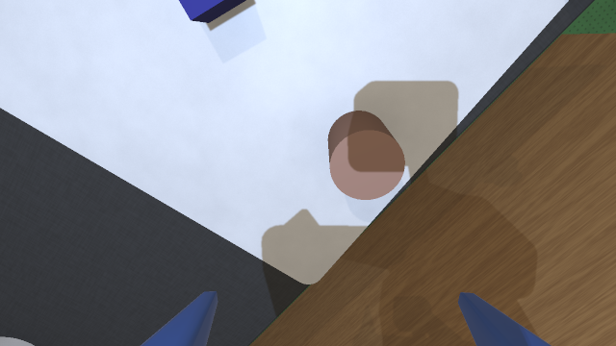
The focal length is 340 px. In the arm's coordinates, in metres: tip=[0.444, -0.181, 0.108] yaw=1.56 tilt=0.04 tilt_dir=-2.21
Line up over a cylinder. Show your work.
Cylinder: at (364, 156)
Where the gripper would land: (327, 139)
Offset right in the picture ≈ 0.021 m
Offset up in the picture ≈ 0.007 m (measured in the arm's xy plane; from this camera angle, the point appears below the landing spot)
Picture right, in the arm's axes = (cos(yaw), sin(yaw)) = (cos(1.56), sin(1.56)) = (0.011, 1.000)
Picture up, in the arm's axes = (-sin(yaw), cos(yaw)) = (-1.000, 0.011)
Move = offset right × picture right + offset up × picture up = 0.021 × (0.011, 1.000) + 0.007 × (-1.000, 0.011) = (-0.007, 0.021) m
New position = tip + move = (0.444, -0.181) + (-0.007, 0.021) = (0.437, -0.160) m
Length of the move = √((-0.007)² + 0.021²) = 0.022 m
Lined up already (within 0.02 m)? 0.022 ≥ 0.02, so no
